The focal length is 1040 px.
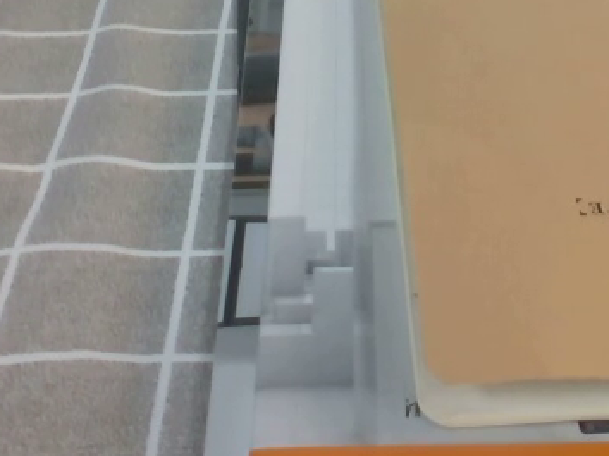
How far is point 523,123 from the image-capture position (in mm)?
290

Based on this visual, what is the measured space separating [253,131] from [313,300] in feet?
0.26

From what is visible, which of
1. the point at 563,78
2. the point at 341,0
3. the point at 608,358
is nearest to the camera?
the point at 608,358

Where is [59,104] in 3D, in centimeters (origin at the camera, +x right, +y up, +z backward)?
(-8.6, 4.4, -37.5)

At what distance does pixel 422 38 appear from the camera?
321 mm

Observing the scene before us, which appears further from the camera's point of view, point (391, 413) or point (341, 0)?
point (341, 0)

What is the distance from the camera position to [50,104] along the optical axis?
1.231 ft

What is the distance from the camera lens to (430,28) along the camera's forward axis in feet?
1.07

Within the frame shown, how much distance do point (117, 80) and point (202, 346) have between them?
0.429ft

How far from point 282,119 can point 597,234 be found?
0.10 meters

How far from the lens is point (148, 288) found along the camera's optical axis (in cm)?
30.8

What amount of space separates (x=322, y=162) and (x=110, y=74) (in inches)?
4.72

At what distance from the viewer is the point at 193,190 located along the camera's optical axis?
0.34 meters

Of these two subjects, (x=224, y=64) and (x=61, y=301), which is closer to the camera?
(x=61, y=301)

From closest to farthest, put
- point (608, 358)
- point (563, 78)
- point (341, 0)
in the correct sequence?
point (608, 358) < point (563, 78) < point (341, 0)

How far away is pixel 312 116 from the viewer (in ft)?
1.03

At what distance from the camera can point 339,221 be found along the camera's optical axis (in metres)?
0.28

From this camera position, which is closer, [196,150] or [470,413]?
[470,413]

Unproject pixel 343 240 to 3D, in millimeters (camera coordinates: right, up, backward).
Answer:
(10, -3, -273)

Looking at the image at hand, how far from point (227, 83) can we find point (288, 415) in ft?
0.53

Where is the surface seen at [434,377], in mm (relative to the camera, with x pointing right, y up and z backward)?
(29, -33, -231)

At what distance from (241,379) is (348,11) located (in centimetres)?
14.1

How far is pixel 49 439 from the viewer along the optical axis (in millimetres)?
273
